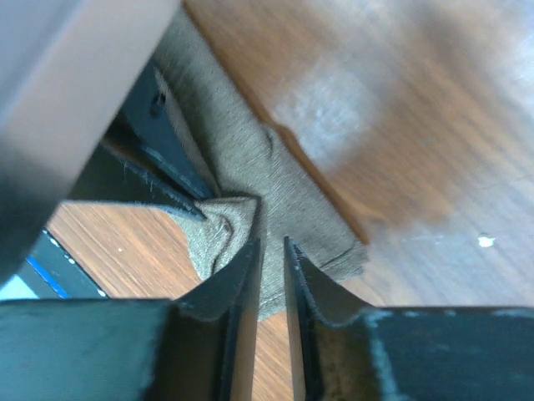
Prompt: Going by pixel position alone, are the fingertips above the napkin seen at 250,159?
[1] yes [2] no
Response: 2

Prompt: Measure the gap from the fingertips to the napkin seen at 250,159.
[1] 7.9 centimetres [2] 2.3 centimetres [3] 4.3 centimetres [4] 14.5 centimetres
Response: 3

